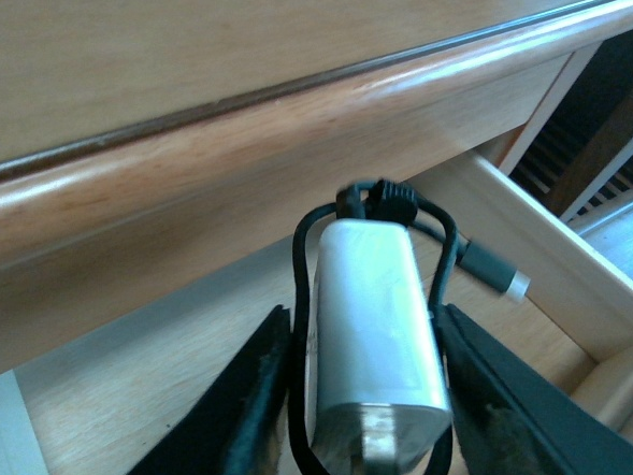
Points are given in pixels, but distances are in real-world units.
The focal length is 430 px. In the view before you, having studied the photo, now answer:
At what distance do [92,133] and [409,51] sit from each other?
0.11m

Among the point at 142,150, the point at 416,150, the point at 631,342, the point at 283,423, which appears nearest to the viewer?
the point at 283,423

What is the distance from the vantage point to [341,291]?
0.09 metres

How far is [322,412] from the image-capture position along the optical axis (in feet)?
0.25

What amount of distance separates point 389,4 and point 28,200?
145mm

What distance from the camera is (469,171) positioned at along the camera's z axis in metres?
0.33

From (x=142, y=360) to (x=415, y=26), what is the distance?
24.2 cm

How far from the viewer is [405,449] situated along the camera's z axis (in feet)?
0.27

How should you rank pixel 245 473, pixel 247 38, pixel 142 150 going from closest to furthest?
1. pixel 245 473
2. pixel 142 150
3. pixel 247 38

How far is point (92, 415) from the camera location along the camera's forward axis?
247 millimetres

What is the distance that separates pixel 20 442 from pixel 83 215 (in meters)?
0.16

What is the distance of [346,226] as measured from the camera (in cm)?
10.3

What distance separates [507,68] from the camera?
0.618 feet

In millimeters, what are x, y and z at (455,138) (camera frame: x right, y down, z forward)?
(79, -57, 243)

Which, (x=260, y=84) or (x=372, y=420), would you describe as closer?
(x=372, y=420)

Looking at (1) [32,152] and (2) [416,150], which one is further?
(2) [416,150]

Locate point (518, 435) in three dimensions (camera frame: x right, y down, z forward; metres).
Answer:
(0.032, 0.031, 0.067)

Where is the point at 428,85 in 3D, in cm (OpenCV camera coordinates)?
(4.2, -5.7, 16.1)

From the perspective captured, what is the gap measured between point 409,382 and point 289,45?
114mm

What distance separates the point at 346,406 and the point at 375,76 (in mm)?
113

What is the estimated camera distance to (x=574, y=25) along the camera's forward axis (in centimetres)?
20.8

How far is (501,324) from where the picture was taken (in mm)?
326

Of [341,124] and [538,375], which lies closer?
[538,375]
